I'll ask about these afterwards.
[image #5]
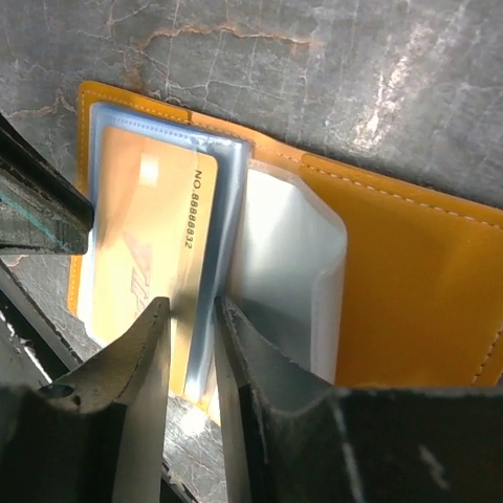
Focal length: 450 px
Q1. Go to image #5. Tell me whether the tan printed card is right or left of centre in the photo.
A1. left

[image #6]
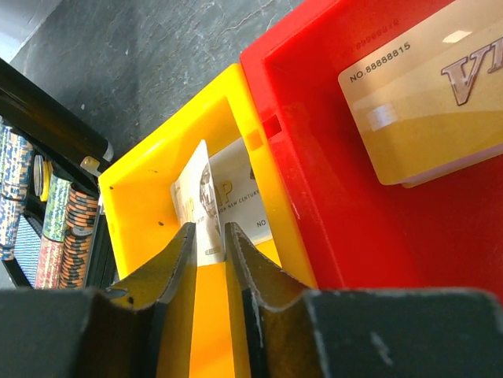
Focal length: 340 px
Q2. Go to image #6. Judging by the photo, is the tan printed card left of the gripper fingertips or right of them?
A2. right

